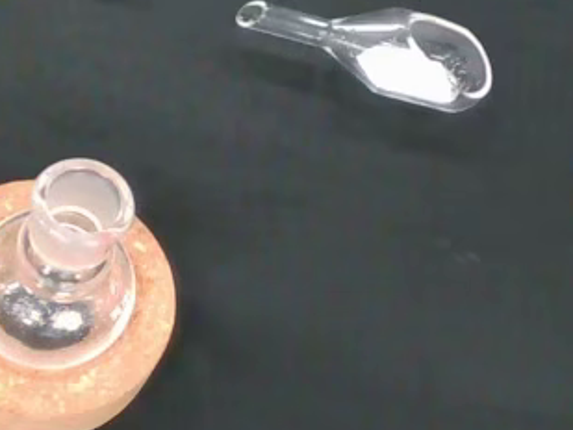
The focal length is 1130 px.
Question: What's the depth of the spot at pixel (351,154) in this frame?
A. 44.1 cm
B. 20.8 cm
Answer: A.

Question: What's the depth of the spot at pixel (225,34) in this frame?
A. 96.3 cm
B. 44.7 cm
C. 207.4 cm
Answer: B.

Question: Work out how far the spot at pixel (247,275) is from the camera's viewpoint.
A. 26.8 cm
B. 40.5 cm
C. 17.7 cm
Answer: B.

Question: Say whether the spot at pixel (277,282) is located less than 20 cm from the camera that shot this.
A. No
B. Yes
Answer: A.

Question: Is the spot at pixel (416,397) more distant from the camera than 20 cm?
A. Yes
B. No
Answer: A.

